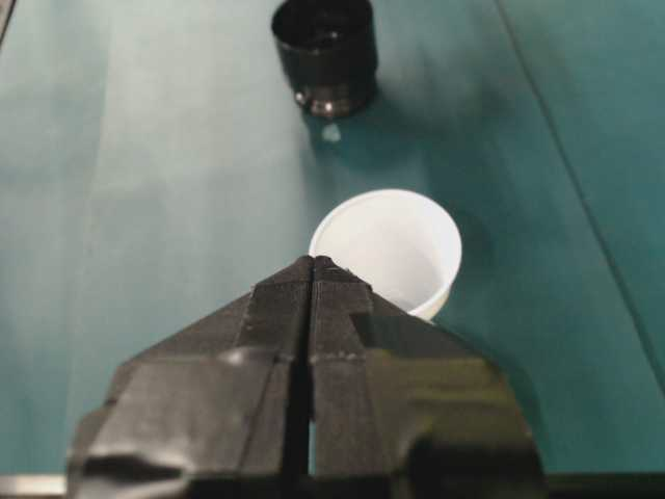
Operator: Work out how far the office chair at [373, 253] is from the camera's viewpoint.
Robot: not found
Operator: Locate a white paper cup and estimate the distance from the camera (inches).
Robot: [390, 251], 14.9 inches
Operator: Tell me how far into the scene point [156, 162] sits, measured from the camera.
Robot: 19.7 inches
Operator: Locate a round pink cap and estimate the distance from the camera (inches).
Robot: not visible
